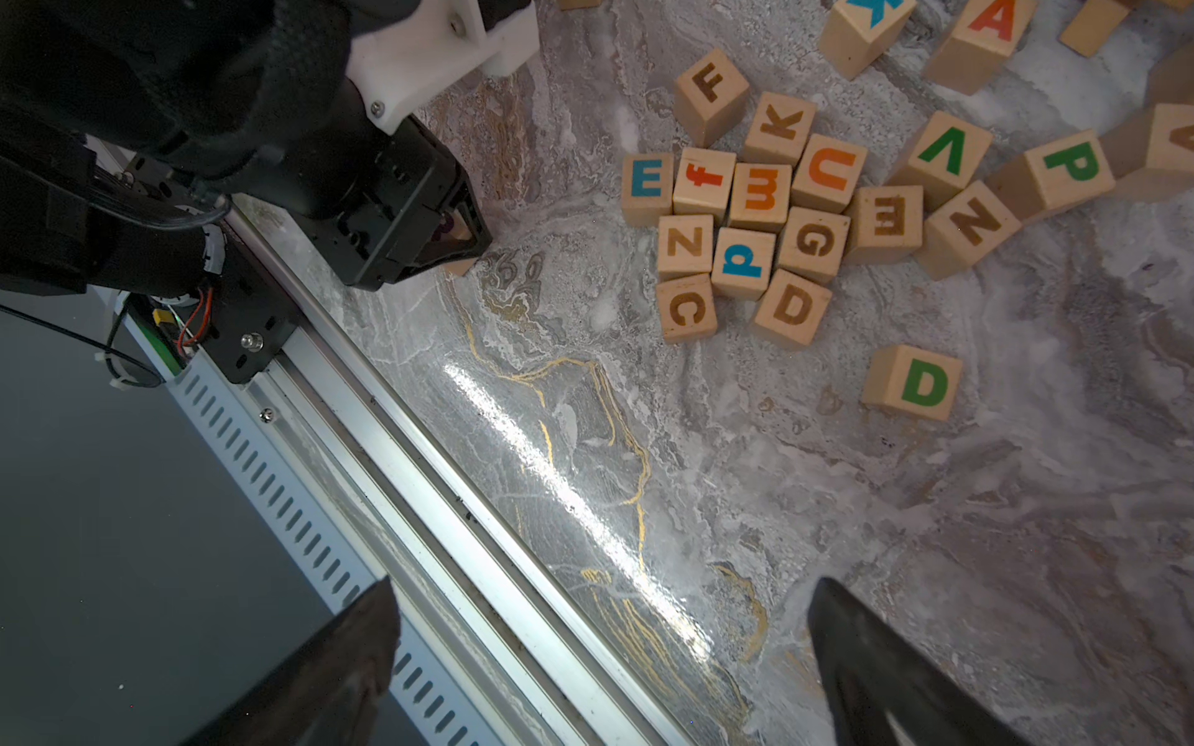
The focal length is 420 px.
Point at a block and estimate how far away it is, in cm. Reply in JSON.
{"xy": [711, 86], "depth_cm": 23.2}
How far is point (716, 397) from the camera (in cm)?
25.1
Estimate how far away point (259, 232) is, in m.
0.320
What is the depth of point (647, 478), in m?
0.256
